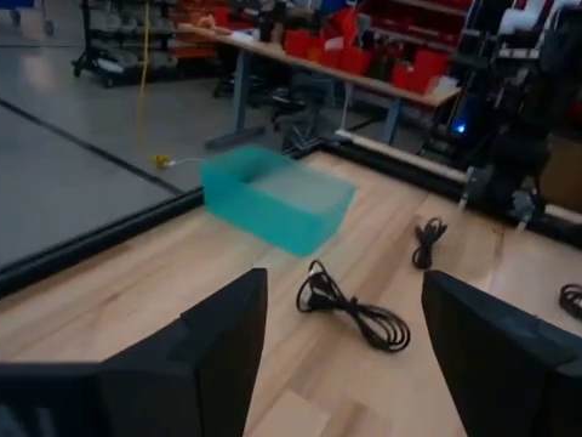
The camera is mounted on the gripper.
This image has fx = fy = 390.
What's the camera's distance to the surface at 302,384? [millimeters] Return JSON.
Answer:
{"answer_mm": 332}
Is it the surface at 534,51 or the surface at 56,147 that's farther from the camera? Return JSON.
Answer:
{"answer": "surface at 56,147"}
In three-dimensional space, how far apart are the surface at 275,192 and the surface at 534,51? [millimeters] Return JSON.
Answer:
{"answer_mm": 410}
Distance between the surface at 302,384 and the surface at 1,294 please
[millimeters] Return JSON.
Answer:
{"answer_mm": 277}
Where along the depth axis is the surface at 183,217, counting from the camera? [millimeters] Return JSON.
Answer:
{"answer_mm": 526}
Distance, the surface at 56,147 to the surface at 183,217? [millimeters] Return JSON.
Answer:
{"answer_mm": 2587}
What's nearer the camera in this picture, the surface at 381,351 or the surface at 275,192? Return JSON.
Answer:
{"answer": "surface at 381,351"}
